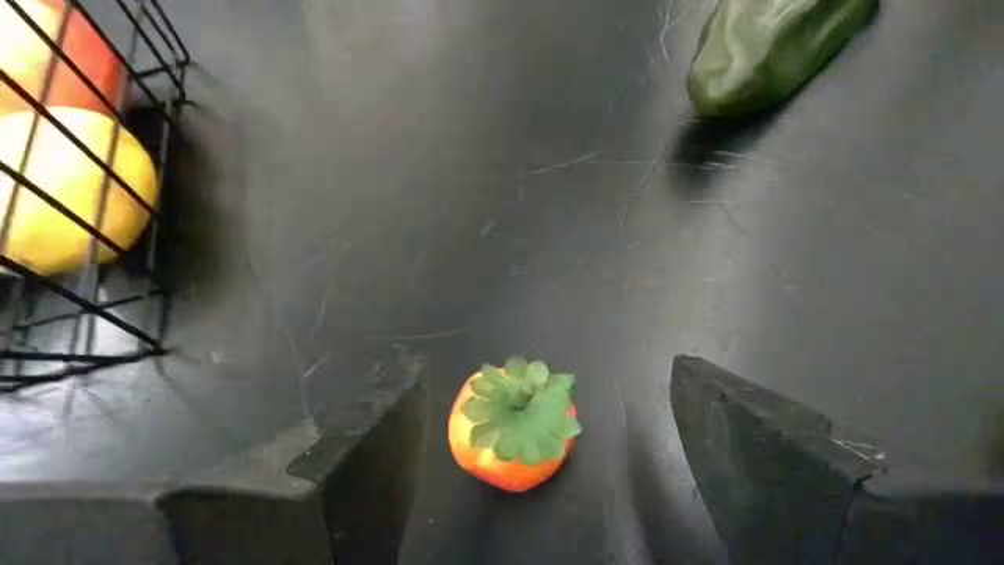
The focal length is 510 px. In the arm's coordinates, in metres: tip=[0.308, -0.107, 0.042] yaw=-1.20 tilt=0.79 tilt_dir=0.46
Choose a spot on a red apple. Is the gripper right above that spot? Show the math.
Red apple: at (110, 72)
Where the gripper would land: (554, 400)
Error right in the image ≈ -0.180 m
Error up in the image ≈ 0.140 m
Image right, in the arm's axes = (cos(yaw), sin(yaw)) = (cos(-1.20), sin(-1.20)) = (0.362, -0.932)
Image up, in the arm's axes = (-sin(yaw), cos(yaw)) = (0.932, 0.362)
Move = error right × image right + error up × image up = -0.180 × (0.362, -0.932) + 0.140 × (0.932, 0.362) = (0.065, 0.218) m
Goal = tip + move = (0.308, -0.107) + (0.065, 0.218) = (0.373, 0.111) m
Length of the move = √(0.065² + 0.218²) = 0.227 m
Lined up (within 0.02 m)? 0.227 ≥ 0.02, so no
